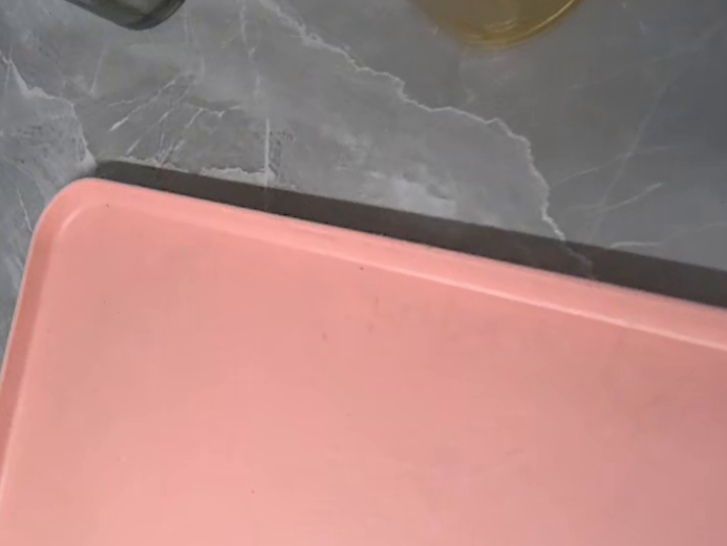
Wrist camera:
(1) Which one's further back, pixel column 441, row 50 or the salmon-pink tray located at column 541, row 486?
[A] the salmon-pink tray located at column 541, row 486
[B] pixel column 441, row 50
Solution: B
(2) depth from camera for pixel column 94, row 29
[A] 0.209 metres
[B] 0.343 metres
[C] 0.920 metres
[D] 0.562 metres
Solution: B
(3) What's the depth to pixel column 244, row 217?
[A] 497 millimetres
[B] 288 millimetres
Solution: B
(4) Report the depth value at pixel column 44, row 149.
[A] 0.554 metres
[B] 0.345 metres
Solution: B
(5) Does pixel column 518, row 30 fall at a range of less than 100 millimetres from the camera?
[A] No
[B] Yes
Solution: A
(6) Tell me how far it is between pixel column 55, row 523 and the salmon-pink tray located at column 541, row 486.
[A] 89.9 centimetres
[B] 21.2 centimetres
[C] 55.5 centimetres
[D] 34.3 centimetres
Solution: B
